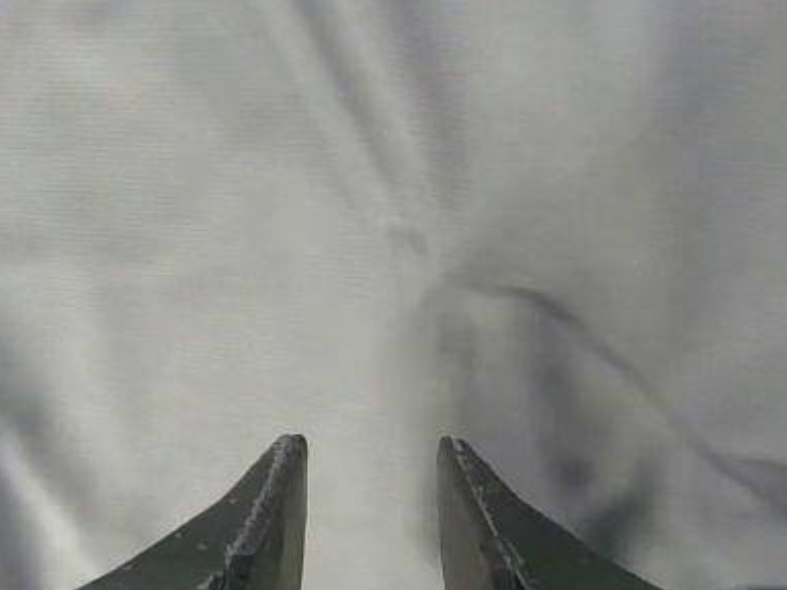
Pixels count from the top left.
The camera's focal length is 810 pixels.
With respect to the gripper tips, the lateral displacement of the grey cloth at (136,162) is 5.9 centimeters left.
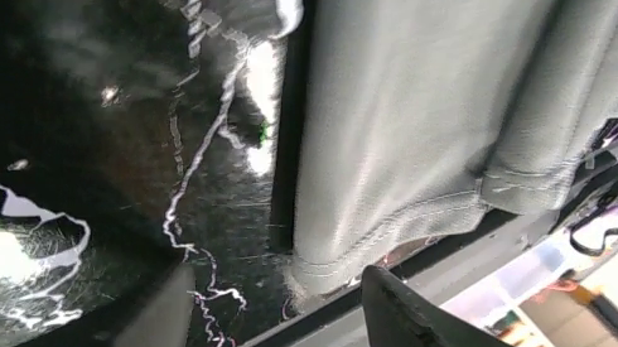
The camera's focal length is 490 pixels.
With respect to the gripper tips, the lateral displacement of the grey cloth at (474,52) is 6.2 centimeters right.
